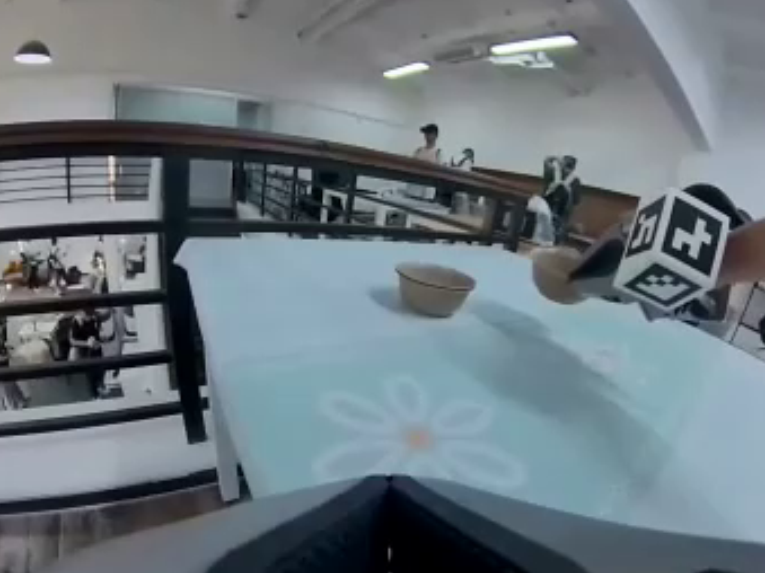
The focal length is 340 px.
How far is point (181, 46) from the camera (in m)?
4.189
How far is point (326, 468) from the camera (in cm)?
20.3
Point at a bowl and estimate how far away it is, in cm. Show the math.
Location: (432, 292)
Edge pixels: (399, 284), (465, 297)
Size in pixels = sqrt((465 - 399)**2 + (297 - 284)**2) = 67 px
Real size ~ 9.2 cm
Depth = focal length * real size / size in pixels = 340 * 9.2 / 67 = 46.7 cm
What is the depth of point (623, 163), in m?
3.711
